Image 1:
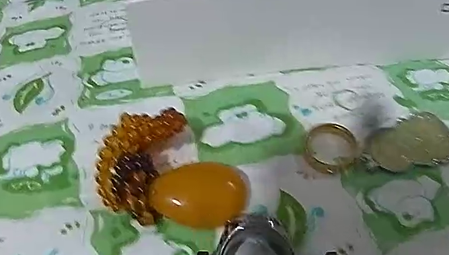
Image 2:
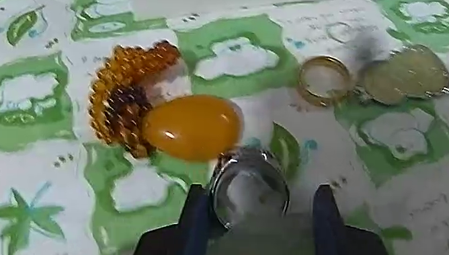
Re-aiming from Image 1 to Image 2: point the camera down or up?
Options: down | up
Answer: down
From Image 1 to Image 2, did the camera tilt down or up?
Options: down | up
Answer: down
